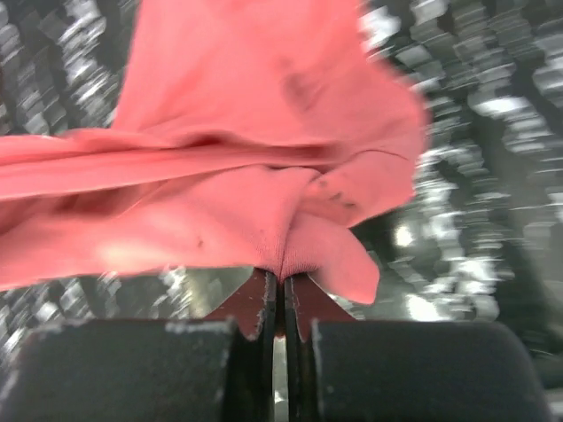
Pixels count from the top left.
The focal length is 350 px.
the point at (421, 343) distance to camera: 33 mm
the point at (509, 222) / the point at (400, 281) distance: 112 mm
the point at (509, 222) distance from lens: 311 mm
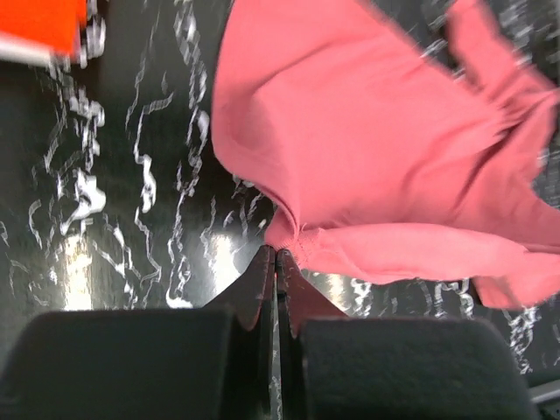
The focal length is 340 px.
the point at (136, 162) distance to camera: 332 mm
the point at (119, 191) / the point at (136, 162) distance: 32 mm
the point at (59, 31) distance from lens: 246 mm
